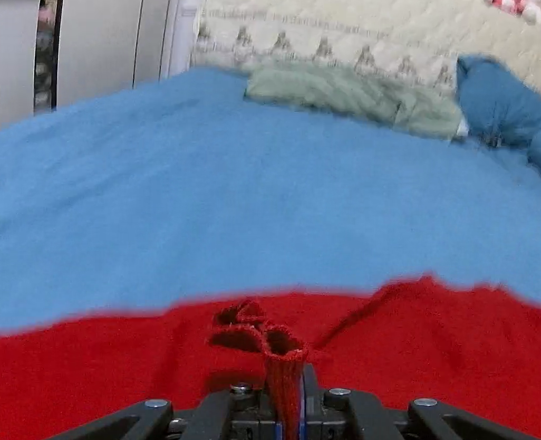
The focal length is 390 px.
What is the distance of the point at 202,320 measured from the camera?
0.222 metres

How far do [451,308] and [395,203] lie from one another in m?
0.209

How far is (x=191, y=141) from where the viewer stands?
555 millimetres

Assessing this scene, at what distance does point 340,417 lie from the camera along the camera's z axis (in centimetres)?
9.5

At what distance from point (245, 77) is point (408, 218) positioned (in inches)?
40.51

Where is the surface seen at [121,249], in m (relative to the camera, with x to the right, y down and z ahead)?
(-0.112, 0.019, 0.280)

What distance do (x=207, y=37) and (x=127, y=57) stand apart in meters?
0.306

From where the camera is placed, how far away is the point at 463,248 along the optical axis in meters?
0.383

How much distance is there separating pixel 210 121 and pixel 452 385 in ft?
1.937

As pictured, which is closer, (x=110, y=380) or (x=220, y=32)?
(x=110, y=380)

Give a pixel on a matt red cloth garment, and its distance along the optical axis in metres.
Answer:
(481, 358), 0.221 metres

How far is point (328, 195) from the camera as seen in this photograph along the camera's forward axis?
44.4 centimetres

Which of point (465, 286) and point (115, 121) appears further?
point (115, 121)

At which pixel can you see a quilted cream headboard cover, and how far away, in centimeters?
(375, 41), 129.7 centimeters

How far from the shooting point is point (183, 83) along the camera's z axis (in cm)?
100.2

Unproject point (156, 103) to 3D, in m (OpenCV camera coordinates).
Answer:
(-0.227, -0.240, 0.747)

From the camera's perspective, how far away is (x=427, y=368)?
21.1 centimetres

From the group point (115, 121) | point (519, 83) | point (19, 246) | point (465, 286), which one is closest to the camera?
point (19, 246)

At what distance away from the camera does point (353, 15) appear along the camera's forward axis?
1.283 metres
